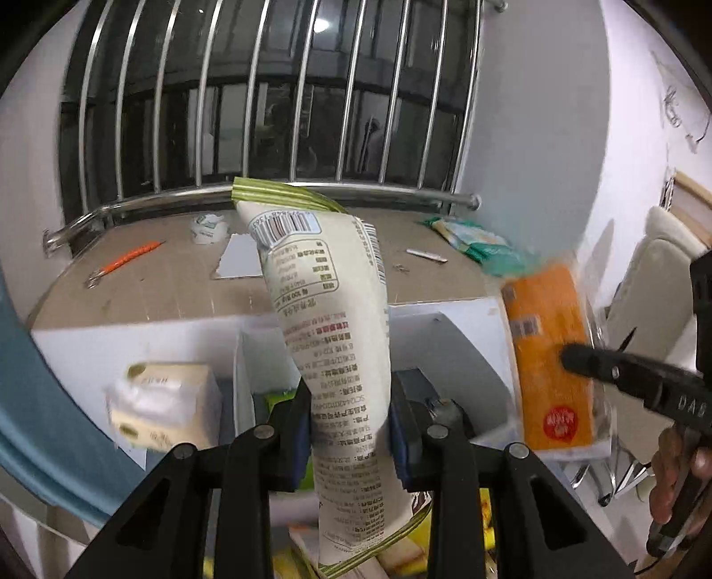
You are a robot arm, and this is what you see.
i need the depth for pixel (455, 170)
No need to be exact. 861 mm
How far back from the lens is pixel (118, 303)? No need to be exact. 315 mm
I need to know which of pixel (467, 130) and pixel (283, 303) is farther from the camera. pixel (467, 130)
